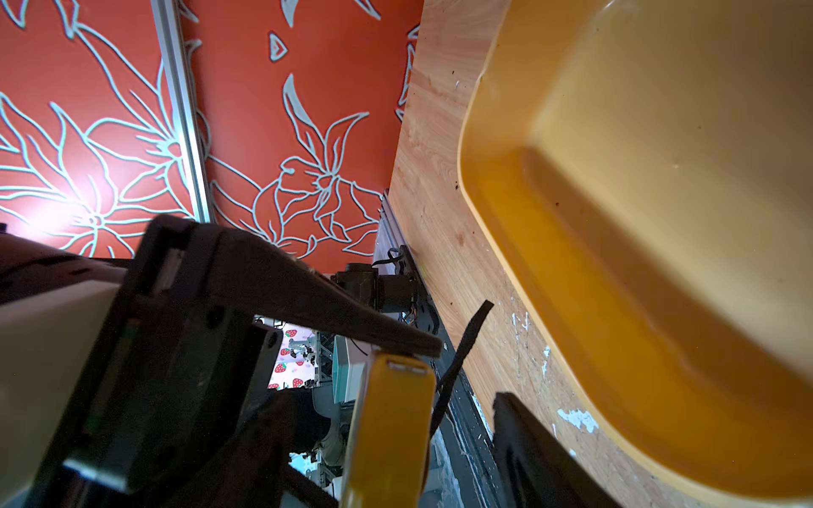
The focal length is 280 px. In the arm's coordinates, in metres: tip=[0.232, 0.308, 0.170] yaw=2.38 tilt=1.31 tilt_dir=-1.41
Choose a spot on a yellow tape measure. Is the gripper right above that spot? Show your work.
Yellow tape measure: pixel (387, 432)
Where the gripper would land: (399, 410)
Offset right in the picture ≈ 0.007 m, ignoring height (the point only appears left of the landing spot because of the viewpoint)
Offset up in the picture ≈ -0.003 m
Picture right, in the arm's axes = (cos(yaw), sin(yaw)) = (cos(2.38), sin(2.38)) = (-0.724, 0.690)
Picture up, in the arm's axes = (-sin(yaw), cos(yaw)) = (-0.690, -0.724)
Move = offset right × picture right + offset up × picture up = 0.007 × (-0.724, 0.690) + (-0.003) × (-0.690, -0.724) = (-0.003, 0.007) m
Goal = tip + move = (0.232, 0.308) + (-0.003, 0.007) = (0.229, 0.315) m
Length of the move = √((-0.003)² + 0.007²) = 0.008 m
Lined up (within 0.02 m)? 0.008 < 0.02, so yes
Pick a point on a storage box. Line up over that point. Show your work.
Storage box: pixel (527, 247)
Where the gripper would land: (399, 410)
Offset right in the picture ≈ -0.062 m, ignoring height (the point only appears right of the landing spot because of the viewpoint)
Offset up in the picture ≈ 0.068 m
Picture right, in the arm's axes = (cos(yaw), sin(yaw)) = (cos(2.38), sin(2.38)) = (-0.724, 0.690)
Picture up, in the arm's axes = (-sin(yaw), cos(yaw)) = (-0.690, -0.724)
Move = offset right × picture right + offset up × picture up = -0.062 × (-0.724, 0.690) + 0.068 × (-0.690, -0.724) = (-0.002, -0.092) m
Goal = tip + move = (0.232, 0.308) + (-0.002, -0.092) = (0.230, 0.216) m
Length of the move = √((-0.002)² + (-0.092)²) = 0.092 m
Lined up before the move (within 0.02 m)? 0.092 ≥ 0.02, so no
